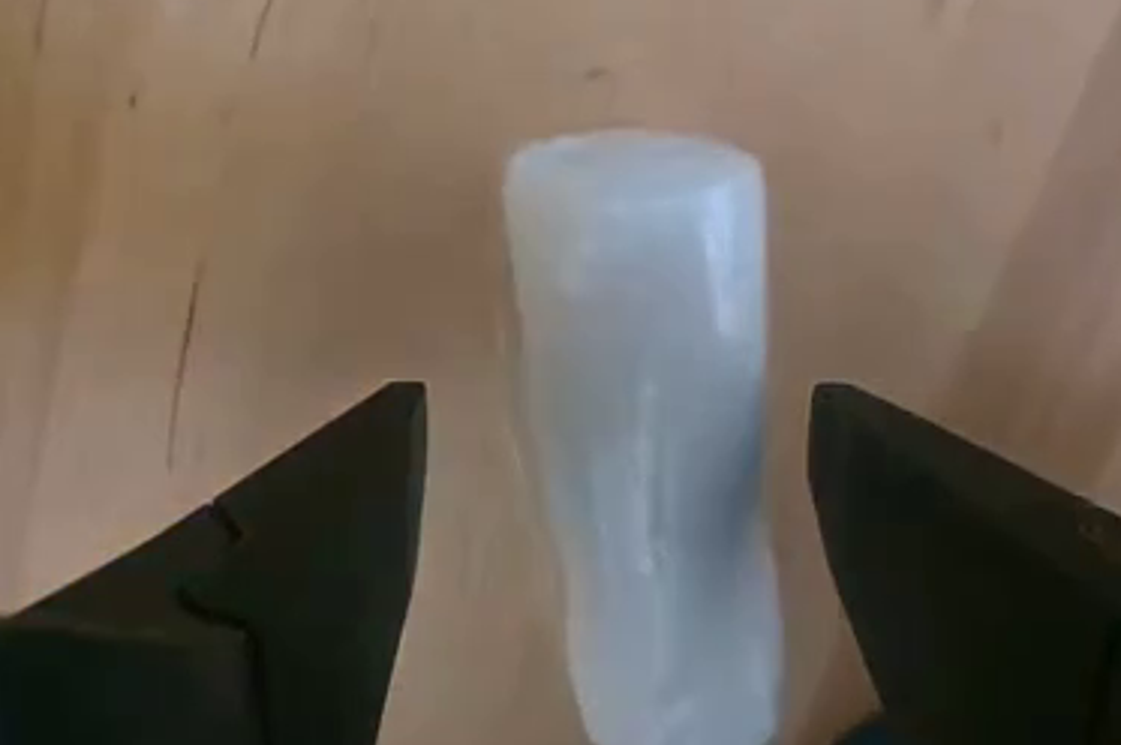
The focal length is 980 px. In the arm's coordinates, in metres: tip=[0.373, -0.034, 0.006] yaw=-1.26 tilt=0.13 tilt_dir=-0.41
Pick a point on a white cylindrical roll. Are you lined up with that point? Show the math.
White cylindrical roll: at (632, 205)
Where the gripper would land: (637, 417)
Gap right in the image ≈ -0.002 m
Gap up in the image ≈ 0.026 m
Image right, in the arm's axes = (cos(yaw), sin(yaw)) = (cos(-1.26), sin(-1.26)) = (0.306, -0.952)
Image up, in the arm's axes = (-sin(yaw), cos(yaw)) = (0.952, 0.306)
Move = gap right × image right + gap up × image up = -0.002 × (0.306, -0.952) + 0.026 × (0.952, 0.306) = (0.024, 0.010) m
Goal = tip + move = (0.373, -0.034) + (0.024, 0.010) = (0.397, -0.024) m
Length of the move = √(0.024² + 0.010²) = 0.026 m
Lined up (within 0.02 m)? 0.026 ≥ 0.02, so no
